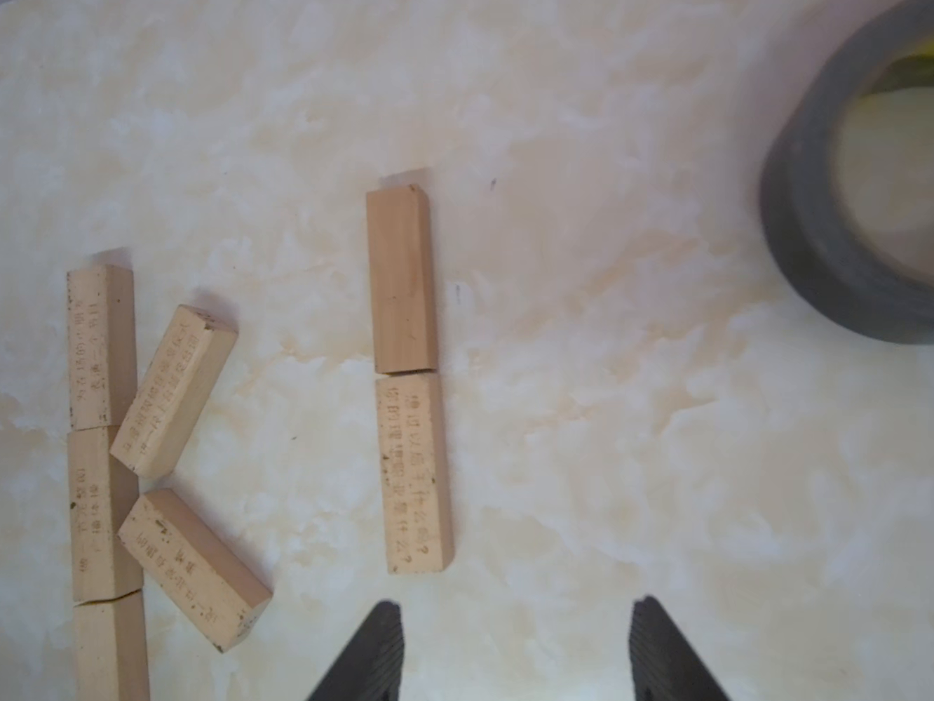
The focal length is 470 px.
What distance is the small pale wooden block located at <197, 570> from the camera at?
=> Around 21.2 cm.
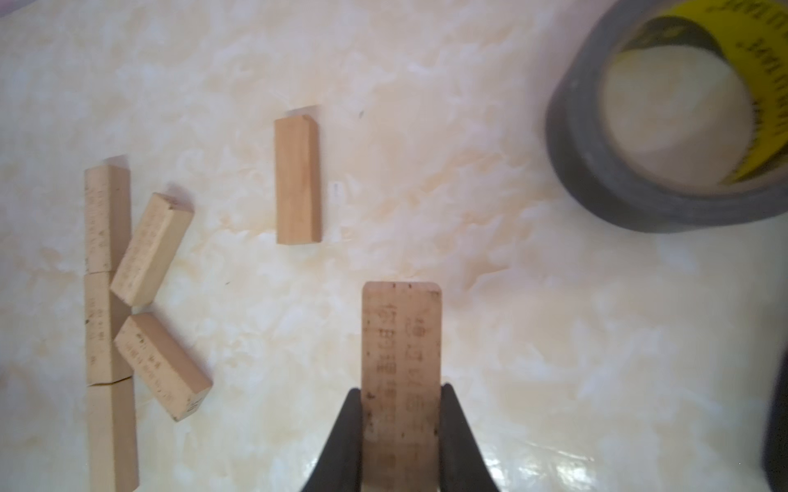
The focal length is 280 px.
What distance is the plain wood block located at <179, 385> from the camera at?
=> Around 18.5 cm.
